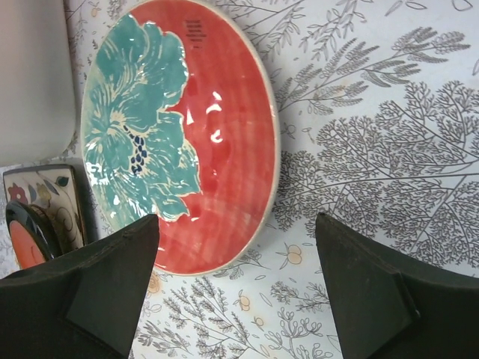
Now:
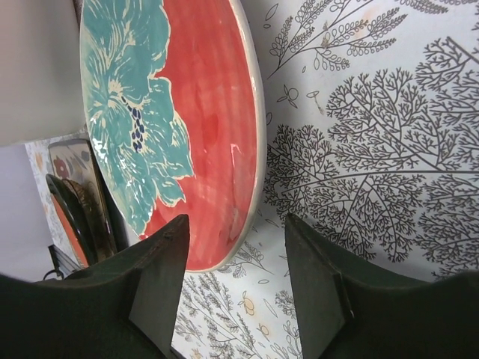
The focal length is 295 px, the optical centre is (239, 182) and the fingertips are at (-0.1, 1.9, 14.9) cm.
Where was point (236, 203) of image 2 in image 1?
[247, 211]
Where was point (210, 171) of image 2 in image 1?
[219, 187]
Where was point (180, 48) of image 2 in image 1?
[197, 91]
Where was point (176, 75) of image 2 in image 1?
[189, 110]
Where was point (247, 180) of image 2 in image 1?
[261, 193]
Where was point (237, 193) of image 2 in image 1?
[249, 203]
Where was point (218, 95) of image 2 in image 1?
[232, 127]
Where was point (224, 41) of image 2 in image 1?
[244, 89]
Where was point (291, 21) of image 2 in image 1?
[291, 80]
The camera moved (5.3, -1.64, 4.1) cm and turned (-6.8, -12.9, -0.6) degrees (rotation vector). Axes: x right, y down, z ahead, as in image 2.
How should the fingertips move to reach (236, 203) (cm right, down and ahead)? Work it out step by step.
Same point in image 1: (247, 211)
Lens distortion: small
Without the rotation = (247, 211) rotated by (6.8, 12.9, 0.6) degrees = (315, 177)
Disparity in x = 315 - 236 = 79 px
Pixels from centre = 315 - 239 = 76 px
Depth = (focal length × move right - pixels from centre × move ahead) / disparity = (295 × 5.3 - 76 × 4.1) / 79 = (1563.5 - 311.6) / 79 = 1251.9 / 79 = 15.8 cm
Right of the camera = (x - centre x) × depth / focal length = (236 - 239) × 15.8 / 295 = -0.2 cm
Down from the camera = (y - centre y) × depth / focal length = (203 - 182) × 15.8 / 295 = 1.1 cm
Offset = (right, down, depth) - fingertips = (-0.2, 1.1, 15.8) - (-0.1, 1.9, 14.9) = (-0.1, -0.8, 0.9) cm
Would the fingertips close on that exact spot? maybe
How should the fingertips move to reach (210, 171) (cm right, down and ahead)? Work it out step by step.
Same point in image 1: (219, 187)
Lens distortion: small
Without the rotation = (219, 187) rotated by (6.8, 12.9, 0.6) degrees = (286, 152)
Disparity in x = 286 - 210 = 76 px
Pixels from centre = 286 - 239 = 47 px
Depth = (focal length × move right - pixels from centre × move ahead) / disparity = (295 × 5.3 - 47 × 4.1) / 76 = (1563.5 - 192.7) / 76 = 1370.8 / 76 = 18.0 cm
Right of the camera = (x - centre x) × depth / focal length = (210 - 239) × 18.0 / 295 = -1.8 cm
Down from the camera = (y - centre y) × depth / focal length = (171 - 182) × 18.0 / 295 = -0.7 cm
Offset = (right, down, depth) - fingertips = (-1.8, -0.7, 18.0) - (-0.1, 1.9, 14.9) = (-1.7, -2.6, 3.1) cm
Would the fingertips close on that exact spot? no
